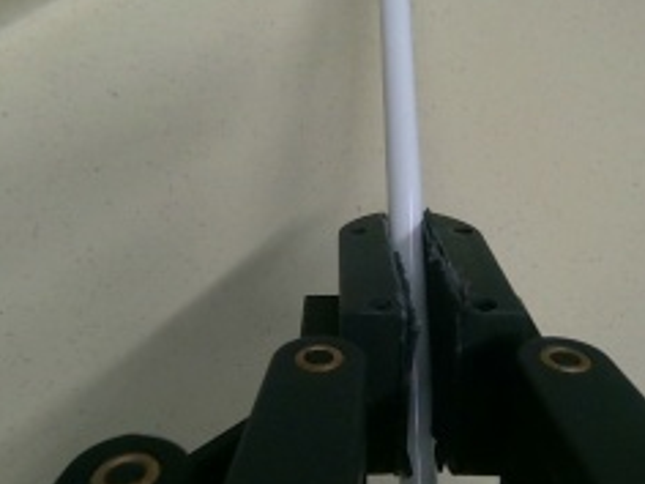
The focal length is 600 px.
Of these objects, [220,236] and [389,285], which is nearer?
[389,285]

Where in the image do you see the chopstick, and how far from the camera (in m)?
(397, 91), 0.109 m

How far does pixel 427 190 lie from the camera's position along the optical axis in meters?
0.142

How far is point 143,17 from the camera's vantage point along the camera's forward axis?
0.143 metres

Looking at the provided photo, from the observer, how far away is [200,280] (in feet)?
0.409

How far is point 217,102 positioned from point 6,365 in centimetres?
7.0

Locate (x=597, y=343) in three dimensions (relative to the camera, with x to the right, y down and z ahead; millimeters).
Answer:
(65, 24, 137)

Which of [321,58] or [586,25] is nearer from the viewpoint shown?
[321,58]

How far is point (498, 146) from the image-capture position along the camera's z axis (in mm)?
151

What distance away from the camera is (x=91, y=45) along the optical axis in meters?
0.138

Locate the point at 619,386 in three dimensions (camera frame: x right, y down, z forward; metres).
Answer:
(0.033, 0.016, 0.064)

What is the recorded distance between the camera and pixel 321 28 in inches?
6.01

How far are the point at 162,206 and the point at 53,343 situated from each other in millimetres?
34

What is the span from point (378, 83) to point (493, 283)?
0.276 feet

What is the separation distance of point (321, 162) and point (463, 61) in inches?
2.07

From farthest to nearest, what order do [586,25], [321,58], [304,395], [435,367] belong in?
[586,25]
[321,58]
[435,367]
[304,395]

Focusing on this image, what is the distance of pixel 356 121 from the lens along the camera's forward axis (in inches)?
5.71

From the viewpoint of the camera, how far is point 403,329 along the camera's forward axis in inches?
2.99
